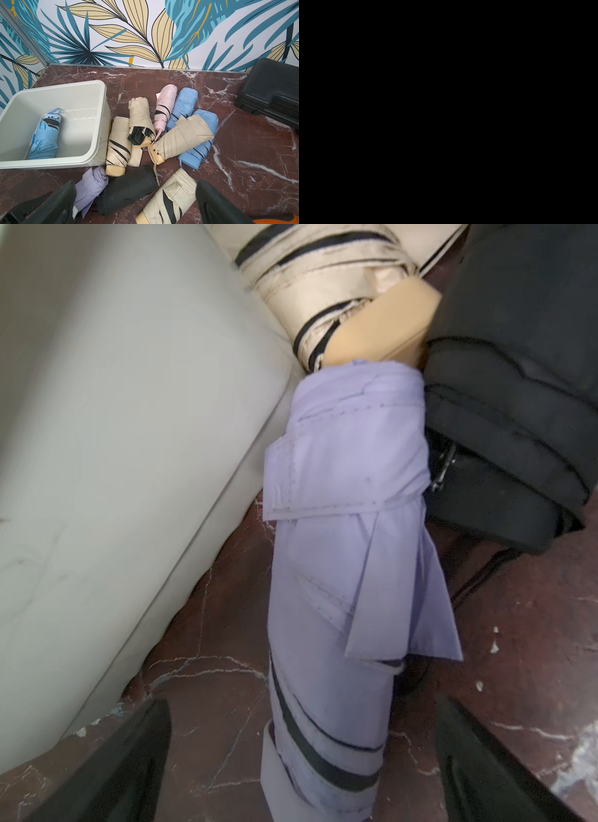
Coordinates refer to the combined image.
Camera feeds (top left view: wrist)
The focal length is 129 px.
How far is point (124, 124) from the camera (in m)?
0.403
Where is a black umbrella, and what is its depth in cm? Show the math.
Pixel: (126, 190)
Edges: (96, 204), (156, 174)
Size in the image = sqrt((156 - 96)^2 + (204 - 174)^2) = 67 px
Real size: about 15.8 cm
Depth = focal length * real size / size in the image = 129 * 15.8 / 67 = 30.4 cm
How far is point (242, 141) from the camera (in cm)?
37.1
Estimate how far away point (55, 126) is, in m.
0.435
